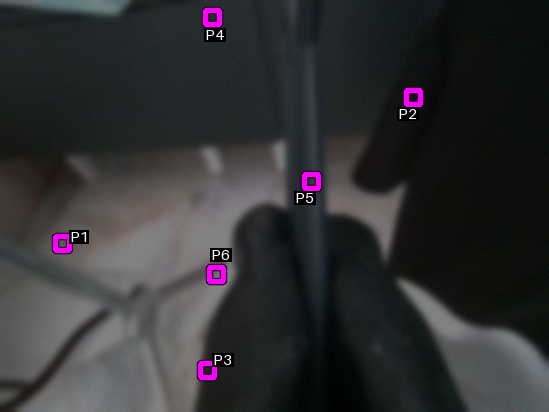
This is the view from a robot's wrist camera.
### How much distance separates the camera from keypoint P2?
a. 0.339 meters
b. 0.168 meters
a

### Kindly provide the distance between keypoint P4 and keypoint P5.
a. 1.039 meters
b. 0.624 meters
b

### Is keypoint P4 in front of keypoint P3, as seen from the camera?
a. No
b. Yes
a

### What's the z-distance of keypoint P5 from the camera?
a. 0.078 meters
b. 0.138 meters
a

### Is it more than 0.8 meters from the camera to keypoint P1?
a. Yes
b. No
a

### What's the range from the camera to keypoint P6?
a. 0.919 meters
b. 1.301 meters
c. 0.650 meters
a

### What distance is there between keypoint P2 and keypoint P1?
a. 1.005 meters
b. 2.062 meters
a

